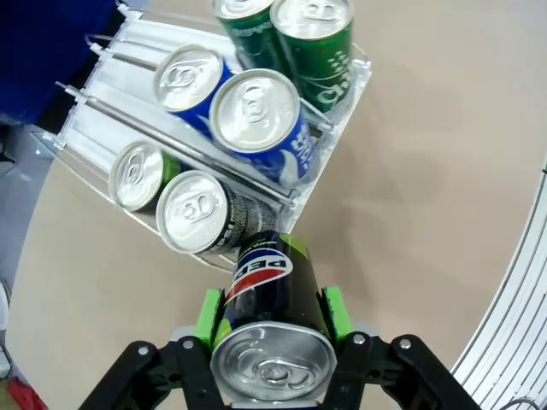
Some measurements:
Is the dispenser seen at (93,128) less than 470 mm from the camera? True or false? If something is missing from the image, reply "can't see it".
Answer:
True
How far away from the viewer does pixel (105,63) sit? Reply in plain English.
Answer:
Maybe 379 mm.
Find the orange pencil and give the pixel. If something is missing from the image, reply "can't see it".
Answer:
can't see it
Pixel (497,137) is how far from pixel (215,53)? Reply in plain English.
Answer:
Just about 290 mm.
